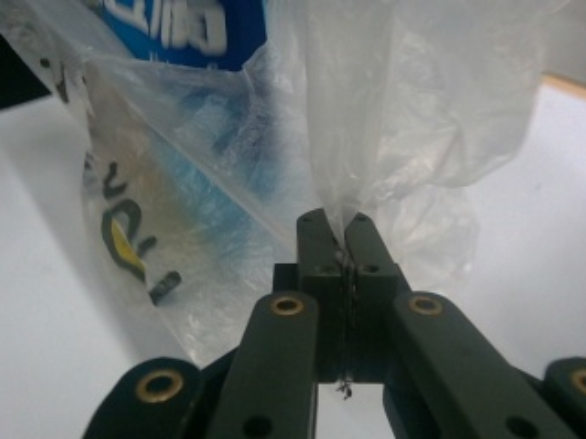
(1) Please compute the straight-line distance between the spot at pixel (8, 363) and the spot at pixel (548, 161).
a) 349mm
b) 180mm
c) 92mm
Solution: a
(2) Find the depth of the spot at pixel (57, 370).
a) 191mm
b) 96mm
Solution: a
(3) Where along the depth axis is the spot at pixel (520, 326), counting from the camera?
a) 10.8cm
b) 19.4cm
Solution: b
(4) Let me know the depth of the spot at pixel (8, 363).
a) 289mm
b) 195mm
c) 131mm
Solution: b
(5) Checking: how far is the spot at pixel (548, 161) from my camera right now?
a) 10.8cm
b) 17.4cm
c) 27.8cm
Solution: c
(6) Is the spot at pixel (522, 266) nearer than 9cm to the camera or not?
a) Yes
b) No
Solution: b
